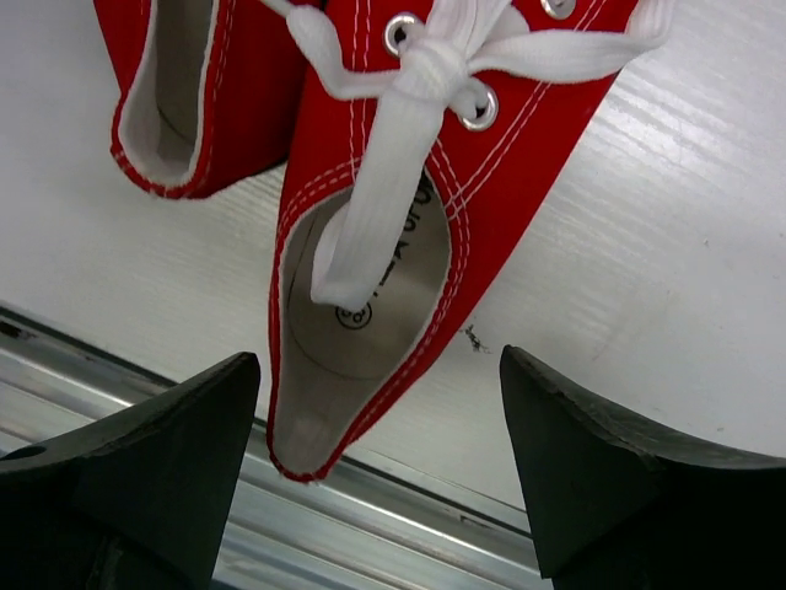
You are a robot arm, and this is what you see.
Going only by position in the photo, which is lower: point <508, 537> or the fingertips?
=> Point <508, 537>.
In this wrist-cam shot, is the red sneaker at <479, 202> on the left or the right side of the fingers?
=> Right.
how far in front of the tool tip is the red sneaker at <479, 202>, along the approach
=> 1.2cm.
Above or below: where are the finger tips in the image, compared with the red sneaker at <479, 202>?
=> Below.
